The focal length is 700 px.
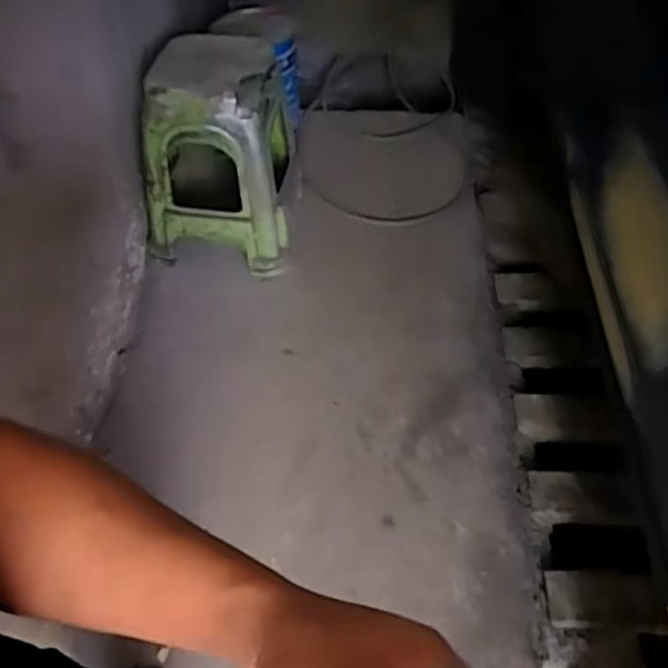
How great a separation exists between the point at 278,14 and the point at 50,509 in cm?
178.0

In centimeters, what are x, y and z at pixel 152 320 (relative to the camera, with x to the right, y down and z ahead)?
(-46.0, -3.4, 176.2)

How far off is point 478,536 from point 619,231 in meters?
0.617

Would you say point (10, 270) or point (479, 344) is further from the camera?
point (479, 344)

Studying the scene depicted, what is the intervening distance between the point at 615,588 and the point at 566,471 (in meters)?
0.259

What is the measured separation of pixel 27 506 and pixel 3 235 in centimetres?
95.0

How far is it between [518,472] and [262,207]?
2.739ft

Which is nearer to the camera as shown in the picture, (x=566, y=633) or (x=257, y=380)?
(x=566, y=633)

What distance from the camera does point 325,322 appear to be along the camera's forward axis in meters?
1.739

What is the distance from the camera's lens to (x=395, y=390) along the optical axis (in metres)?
1.636

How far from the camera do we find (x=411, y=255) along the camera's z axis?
1.907m

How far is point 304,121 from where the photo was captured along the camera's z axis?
7.126 ft

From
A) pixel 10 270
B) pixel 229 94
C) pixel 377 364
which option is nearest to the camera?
pixel 10 270

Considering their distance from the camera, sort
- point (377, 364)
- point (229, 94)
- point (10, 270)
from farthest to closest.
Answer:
point (377, 364)
point (229, 94)
point (10, 270)

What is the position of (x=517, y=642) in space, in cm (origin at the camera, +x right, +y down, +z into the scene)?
(32.6, 54.8, 124.9)

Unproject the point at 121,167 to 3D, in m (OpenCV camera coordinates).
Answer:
(-0.495, -0.387, 1.622)

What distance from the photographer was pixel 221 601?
32.7 centimetres

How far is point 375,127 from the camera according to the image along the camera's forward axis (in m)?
2.144

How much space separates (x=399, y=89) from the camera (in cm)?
240.3

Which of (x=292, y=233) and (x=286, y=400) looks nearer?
(x=286, y=400)

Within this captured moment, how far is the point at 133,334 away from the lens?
1.738 metres

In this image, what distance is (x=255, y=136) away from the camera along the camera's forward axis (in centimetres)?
151.7

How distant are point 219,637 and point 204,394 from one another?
1337 mm
